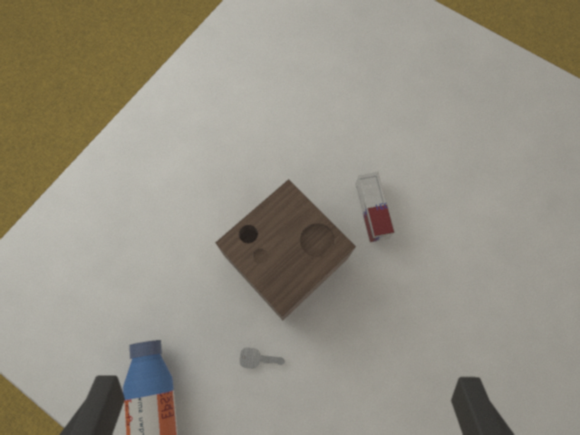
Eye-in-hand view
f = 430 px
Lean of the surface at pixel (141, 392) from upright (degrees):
89 degrees
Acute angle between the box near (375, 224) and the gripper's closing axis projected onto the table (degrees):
79 degrees
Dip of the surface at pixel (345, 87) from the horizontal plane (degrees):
0 degrees
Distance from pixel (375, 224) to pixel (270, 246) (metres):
0.118 meters
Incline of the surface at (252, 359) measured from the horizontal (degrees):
0 degrees
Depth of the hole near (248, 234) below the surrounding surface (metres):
0.018 meters
